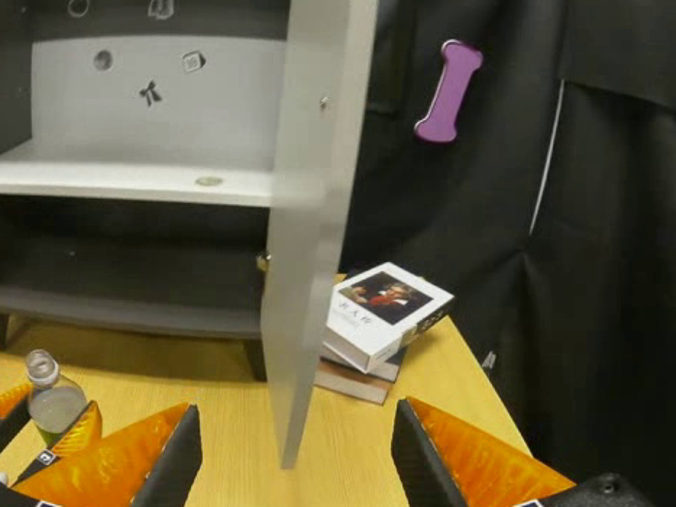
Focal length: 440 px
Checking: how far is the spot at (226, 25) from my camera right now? 0.564 m
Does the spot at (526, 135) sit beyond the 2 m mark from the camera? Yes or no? No
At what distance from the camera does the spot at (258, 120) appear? 0.653 m
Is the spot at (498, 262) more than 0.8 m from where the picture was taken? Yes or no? Yes
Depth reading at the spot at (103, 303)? 0.526 m
